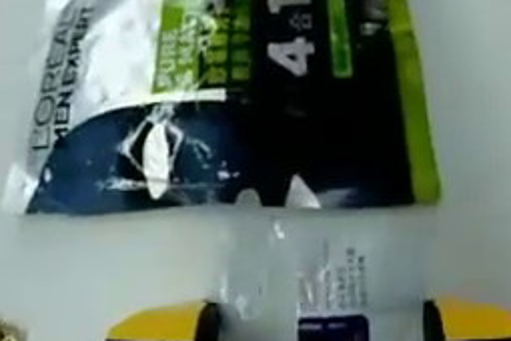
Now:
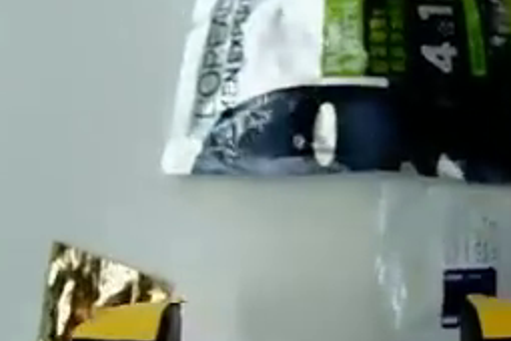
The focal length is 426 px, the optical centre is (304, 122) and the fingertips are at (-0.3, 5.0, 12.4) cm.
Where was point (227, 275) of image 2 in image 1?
[79, 325]
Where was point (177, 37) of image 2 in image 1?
[24, 60]
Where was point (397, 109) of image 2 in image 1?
[238, 125]
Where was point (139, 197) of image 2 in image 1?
out of view
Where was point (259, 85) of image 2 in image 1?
[89, 108]
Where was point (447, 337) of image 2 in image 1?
out of view
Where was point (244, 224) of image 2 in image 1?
[88, 266]
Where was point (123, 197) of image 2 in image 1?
out of view
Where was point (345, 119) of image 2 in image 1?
[179, 141]
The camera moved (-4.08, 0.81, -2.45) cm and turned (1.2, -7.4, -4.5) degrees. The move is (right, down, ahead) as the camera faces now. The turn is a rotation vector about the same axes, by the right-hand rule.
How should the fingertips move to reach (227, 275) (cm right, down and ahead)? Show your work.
Same point in image 1: (79, 325)
Lens distortion: too large to triangulate
Depth by eye ≈ 15.3 cm
Right of the camera ≈ -2.9 cm
Down from the camera ≈ 5.9 cm
Offset = (right, down, depth) - fingertips = (-2.9, 5.9, 15.3) - (-0.3, 5.0, 12.4) = (-2.6, 0.9, 2.9) cm
If I closed now, would that point be between the fingertips? no
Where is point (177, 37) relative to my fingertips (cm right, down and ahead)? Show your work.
Same point in image 1: (24, 60)
Lens distortion: too large to triangulate
Depth by eye ≈ 19.6 cm
Right of the camera ≈ -6.1 cm
Down from the camera ≈ -4.1 cm
Offset = (right, down, depth) - fingertips = (-6.1, -4.1, 19.6) - (-0.3, 5.0, 12.4) = (-5.8, -9.1, 7.2) cm
If I closed now, would that point be between the fingertips? no
